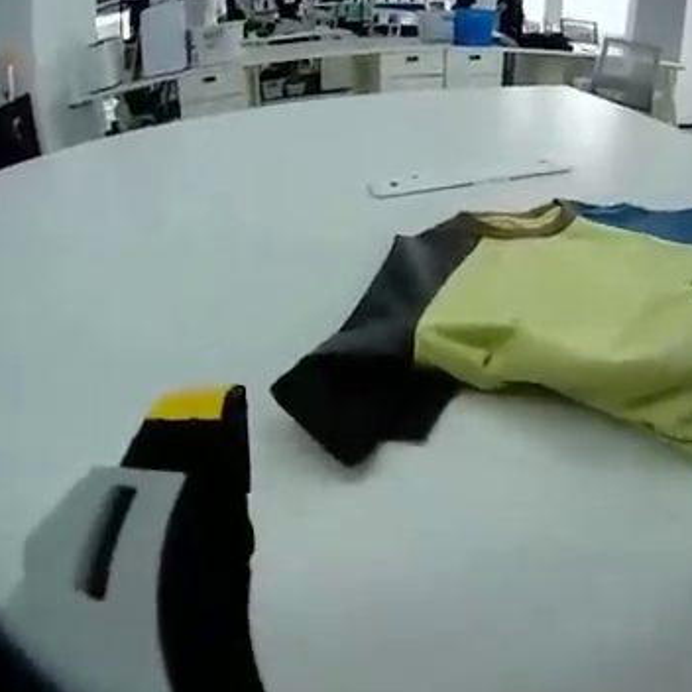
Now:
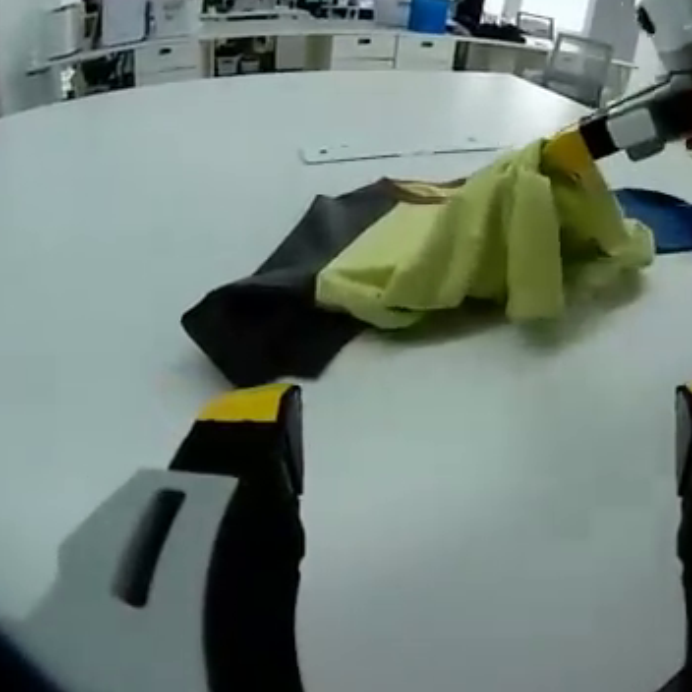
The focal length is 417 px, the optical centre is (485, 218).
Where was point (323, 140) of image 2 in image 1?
[391, 172]
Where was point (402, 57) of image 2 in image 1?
[451, 73]
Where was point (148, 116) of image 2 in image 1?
[200, 152]
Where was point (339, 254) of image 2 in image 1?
[429, 305]
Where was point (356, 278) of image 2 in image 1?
[452, 333]
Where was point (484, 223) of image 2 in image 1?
moved
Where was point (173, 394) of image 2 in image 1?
[265, 465]
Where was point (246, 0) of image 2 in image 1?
[286, 23]
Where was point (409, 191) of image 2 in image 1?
[491, 225]
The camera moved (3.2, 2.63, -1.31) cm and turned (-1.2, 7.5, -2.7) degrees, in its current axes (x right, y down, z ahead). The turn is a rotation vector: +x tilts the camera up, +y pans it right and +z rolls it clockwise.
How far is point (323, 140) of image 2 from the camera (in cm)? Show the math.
Same point in image 1: (391, 172)
Lens distortion: too large to triangulate
Estimated depth: about 55.9 cm
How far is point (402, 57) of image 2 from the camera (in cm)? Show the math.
Same point in image 1: (451, 73)
Lens distortion: too large to triangulate
Estimated depth: about 241.1 cm
